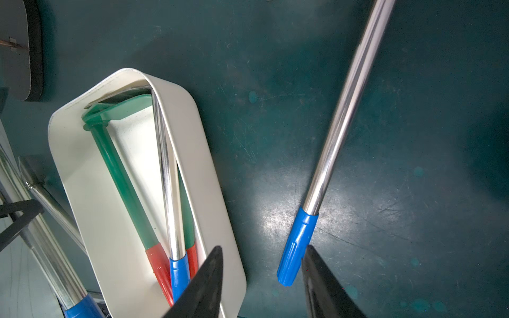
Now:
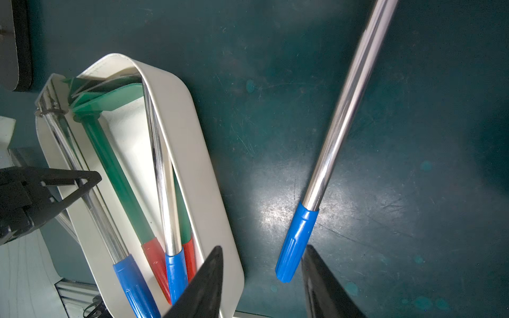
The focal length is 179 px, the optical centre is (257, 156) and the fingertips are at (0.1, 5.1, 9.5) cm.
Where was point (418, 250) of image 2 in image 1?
[414, 253]
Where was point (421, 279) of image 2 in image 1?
[418, 282]
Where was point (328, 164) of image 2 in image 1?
[327, 169]
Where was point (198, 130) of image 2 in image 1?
[203, 138]
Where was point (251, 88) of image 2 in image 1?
[253, 99]
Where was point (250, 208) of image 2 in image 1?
[252, 213]
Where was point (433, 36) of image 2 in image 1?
[422, 52]
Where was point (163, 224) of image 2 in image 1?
[168, 229]
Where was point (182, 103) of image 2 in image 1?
[189, 113]
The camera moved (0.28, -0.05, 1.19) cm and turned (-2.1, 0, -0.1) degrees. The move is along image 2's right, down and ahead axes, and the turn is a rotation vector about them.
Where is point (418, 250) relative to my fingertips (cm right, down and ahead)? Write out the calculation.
Same point in image 1: (414, 253)
Lens distortion: small
With the camera's turn undone = (414, 253) rotated by (2.1, 0, 0.1) degrees = (411, 245)
Disparity in x = 411 - 418 = -7 px, too small to triangulate
Estimated depth ~ 20.0 cm
Right of the camera ~ 18.1 cm
Down from the camera ~ 9.8 cm
From the fingertips = (right, down, depth) - fingertips = (18.1, 9.8, 20.0) - (0.1, 5.1, 9.5) = (18.0, 4.7, 10.5) cm
Between the fingers? no
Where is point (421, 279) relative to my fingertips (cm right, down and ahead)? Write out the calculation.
Same point in image 1: (418, 282)
Lens distortion: small
With the camera's turn undone = (418, 282) rotated by (2.1, 0, 0.1) degrees = (414, 273)
Disparity in x = 414 - 421 = -7 px, too small to triangulate
Estimated depth ~ 20.4 cm
Right of the camera ~ 18.8 cm
Down from the camera ~ 13.2 cm
From the fingertips = (right, down, depth) - fingertips = (18.8, 13.2, 20.4) - (0.1, 5.1, 9.5) = (18.7, 8.1, 10.9) cm
Between the fingers? no
